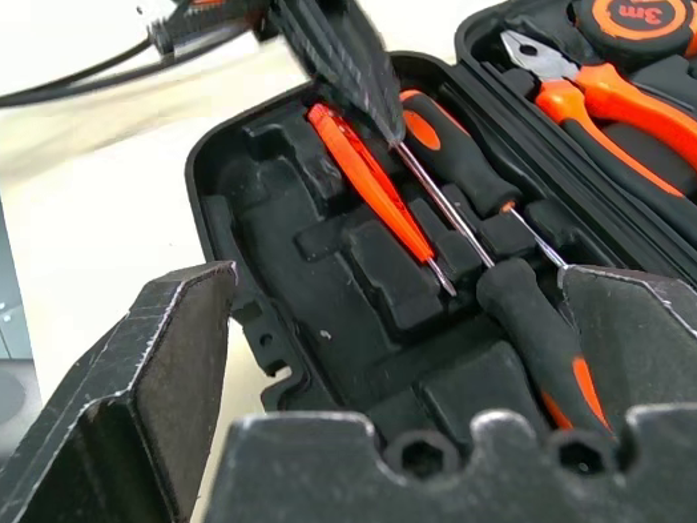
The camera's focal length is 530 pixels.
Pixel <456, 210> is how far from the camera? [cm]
Close to 22.0 cm.
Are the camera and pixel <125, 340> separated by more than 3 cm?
yes
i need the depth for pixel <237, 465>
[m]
0.047 m from the camera.
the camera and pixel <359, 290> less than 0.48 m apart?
yes
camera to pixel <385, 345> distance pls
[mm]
202 mm, roughly.
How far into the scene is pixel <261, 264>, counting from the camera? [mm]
233 mm from the camera.
